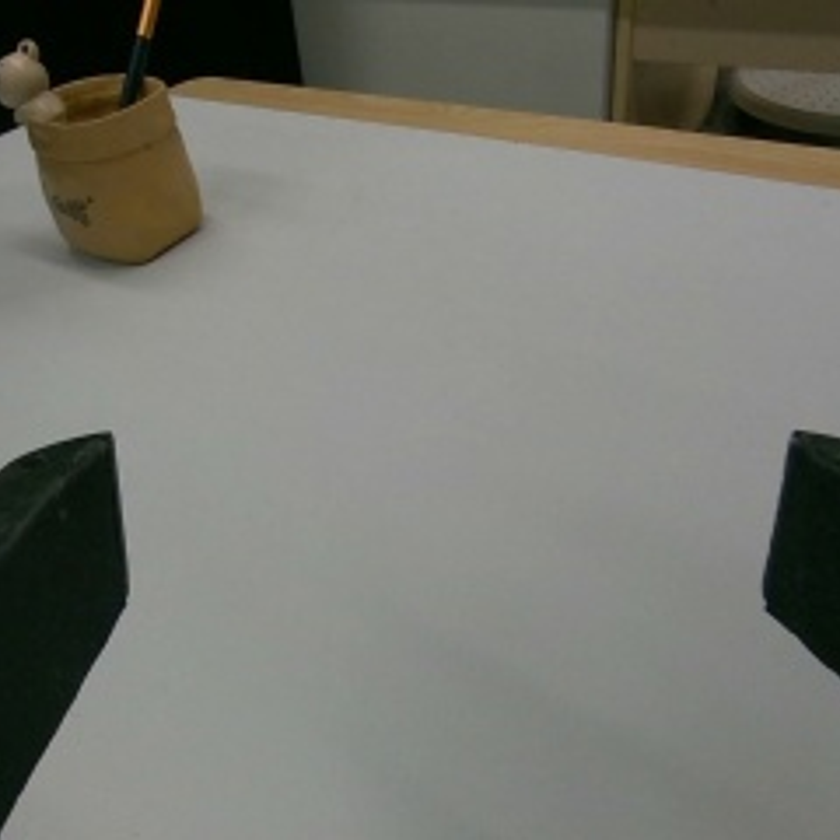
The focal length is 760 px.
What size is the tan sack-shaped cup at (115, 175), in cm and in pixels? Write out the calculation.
Real span ≈ 10.3 cm
Opposite edges: (86, 82), (143, 262)
Span in the image = √((143 − 86)² + (262 − 82)²) = 189 px
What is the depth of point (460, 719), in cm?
18.9
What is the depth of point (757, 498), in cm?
22.9
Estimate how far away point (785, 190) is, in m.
0.37
